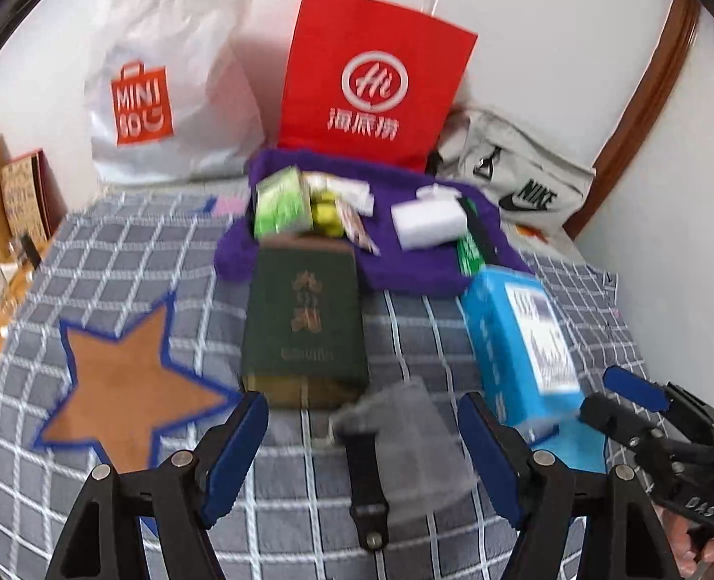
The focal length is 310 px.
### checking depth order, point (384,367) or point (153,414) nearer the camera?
point (153,414)

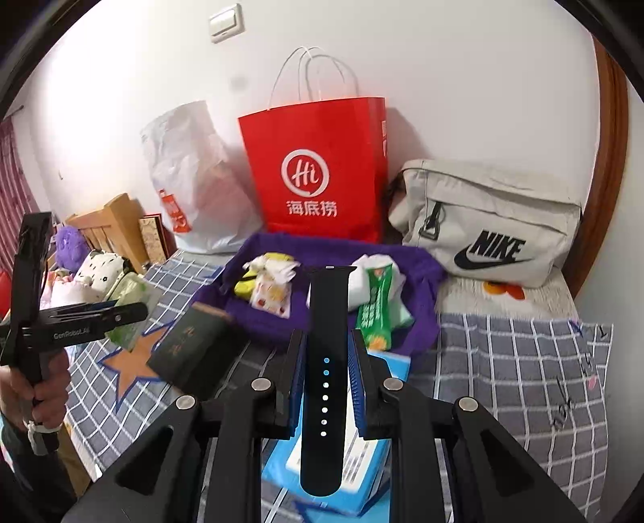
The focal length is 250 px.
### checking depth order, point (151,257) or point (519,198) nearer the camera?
point (519,198)

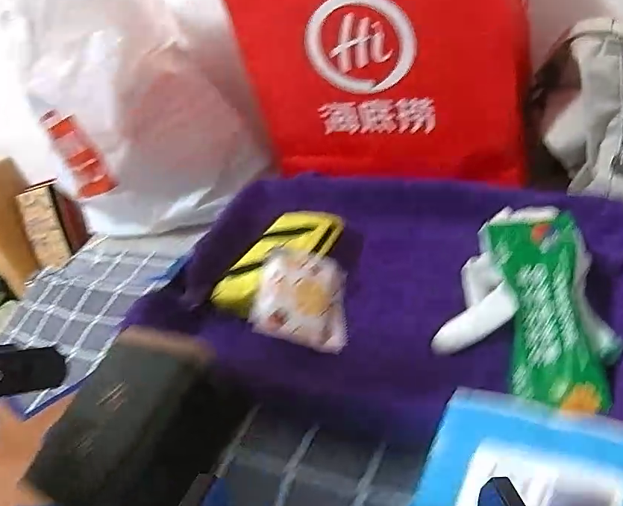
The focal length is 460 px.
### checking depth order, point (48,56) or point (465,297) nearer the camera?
point (465,297)

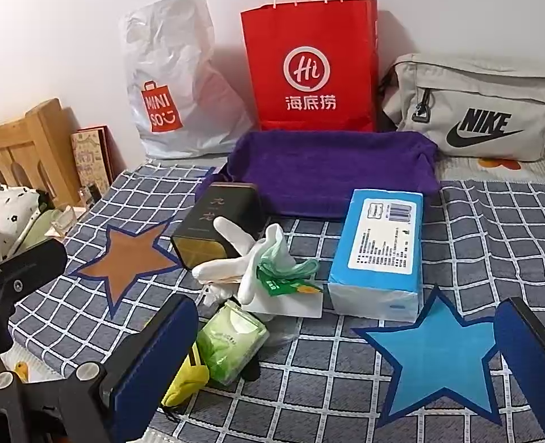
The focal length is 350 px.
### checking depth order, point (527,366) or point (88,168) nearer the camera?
point (527,366)

